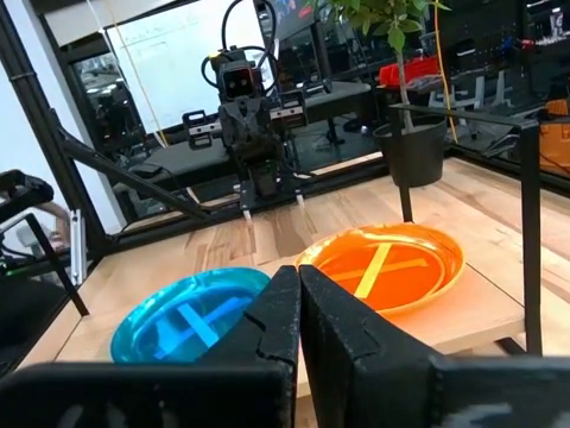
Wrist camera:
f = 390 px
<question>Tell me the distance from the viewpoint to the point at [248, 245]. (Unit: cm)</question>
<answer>Roughly 62.5 centimetres from the viewpoint.</answer>
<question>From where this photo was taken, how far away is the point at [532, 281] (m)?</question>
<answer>0.263 metres, roughly.</answer>
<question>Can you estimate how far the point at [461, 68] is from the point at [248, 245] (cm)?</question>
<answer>Approximately 210.9 centimetres.</answer>
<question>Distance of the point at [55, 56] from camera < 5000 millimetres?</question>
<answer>yes</answer>
